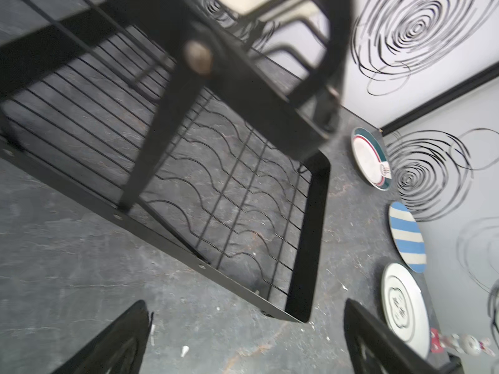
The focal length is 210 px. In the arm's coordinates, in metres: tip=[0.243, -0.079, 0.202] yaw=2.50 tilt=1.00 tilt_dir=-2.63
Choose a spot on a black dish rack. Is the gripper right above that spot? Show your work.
Black dish rack: pixel (209, 181)
Where the gripper would land: (154, 298)
Error right in the picture ≈ 0.054 m
Error up in the picture ≈ 0.154 m
Picture right, in the arm's axes = (cos(yaw), sin(yaw)) = (cos(2.50), sin(2.50)) = (-0.801, 0.598)
Picture up, in the arm's axes = (-sin(yaw), cos(yaw)) = (-0.598, -0.801)
Move = error right * picture right + error up * picture up = 0.054 * (-0.801, 0.598) + 0.154 * (-0.598, -0.801) = (-0.135, -0.091) m
Goal = tip + move = (0.243, -0.079) + (-0.135, -0.091) = (0.108, -0.170) m
Length of the move = sqrt((-0.135)^2 + (-0.091)^2) = 0.163 m
Lined up (within 0.02 m)? 0.163 >= 0.02, so no
